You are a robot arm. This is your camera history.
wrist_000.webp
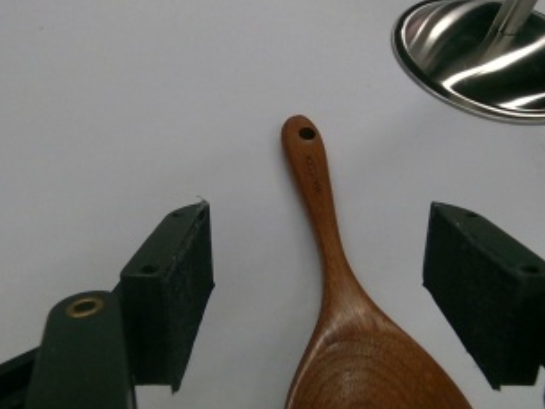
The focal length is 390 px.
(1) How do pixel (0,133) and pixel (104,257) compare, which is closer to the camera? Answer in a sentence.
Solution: From the camera's viewpoint, the closer of pixel (0,133) and pixel (104,257) is pixel (104,257).
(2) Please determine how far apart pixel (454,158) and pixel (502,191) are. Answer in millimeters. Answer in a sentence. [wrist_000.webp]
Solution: Pixel (502,191) lies at a distance from pixel (454,158) of about 37 mm.
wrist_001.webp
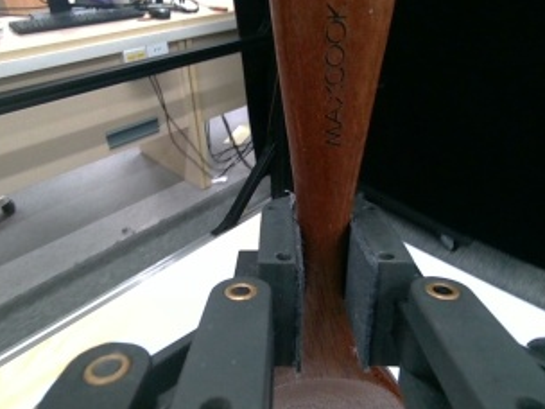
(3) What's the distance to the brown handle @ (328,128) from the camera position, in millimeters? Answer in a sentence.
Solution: The brown handle @ (328,128) appears at a camera distance of 78 mm.
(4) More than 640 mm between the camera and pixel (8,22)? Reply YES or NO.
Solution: YES.
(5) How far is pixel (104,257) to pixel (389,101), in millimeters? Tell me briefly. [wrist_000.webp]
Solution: Straight-line distance, pixel (104,257) to pixel (389,101): 230 mm.
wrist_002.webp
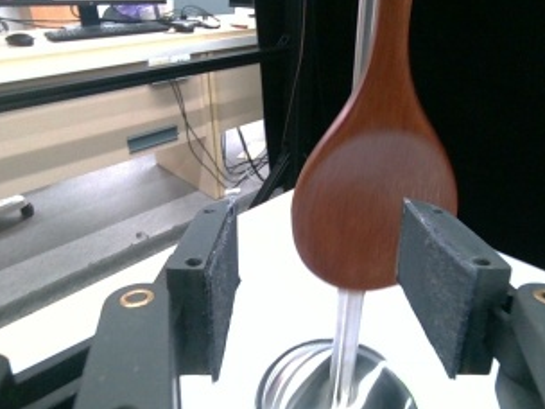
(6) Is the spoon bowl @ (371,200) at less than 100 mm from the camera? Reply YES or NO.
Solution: NO.
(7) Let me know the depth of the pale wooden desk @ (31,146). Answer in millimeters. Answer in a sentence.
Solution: The pale wooden desk @ (31,146) lies at roughly 1218 mm from the camera.
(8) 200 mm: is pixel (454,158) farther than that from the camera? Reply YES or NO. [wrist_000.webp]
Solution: YES.
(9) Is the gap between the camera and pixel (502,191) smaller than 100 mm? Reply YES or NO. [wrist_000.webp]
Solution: NO.
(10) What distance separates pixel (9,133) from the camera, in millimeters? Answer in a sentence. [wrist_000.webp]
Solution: Pixel (9,133) has a depth from the camera of 352 mm.
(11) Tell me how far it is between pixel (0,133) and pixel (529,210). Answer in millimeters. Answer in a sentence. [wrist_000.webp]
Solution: Measured in 3D, the distance from pixel (0,133) to pixel (529,210) is 429 mm.
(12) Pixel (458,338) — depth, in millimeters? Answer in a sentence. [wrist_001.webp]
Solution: Seen from the camera, pixel (458,338) lies at a depth of 58 mm.
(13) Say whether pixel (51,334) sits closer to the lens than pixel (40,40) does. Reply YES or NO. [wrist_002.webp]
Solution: YES.
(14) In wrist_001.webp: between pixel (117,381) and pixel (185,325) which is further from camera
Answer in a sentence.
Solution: Of pixel (117,381) and pixel (185,325), the one farther from the camera is pixel (185,325).
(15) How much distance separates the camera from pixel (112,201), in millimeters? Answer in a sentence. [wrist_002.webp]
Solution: Measured from the camera, pixel (112,201) is 1765 mm away.
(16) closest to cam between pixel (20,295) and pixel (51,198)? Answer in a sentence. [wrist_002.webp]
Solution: Measured from the camera, the closer of pixel (20,295) and pixel (51,198) is pixel (20,295).
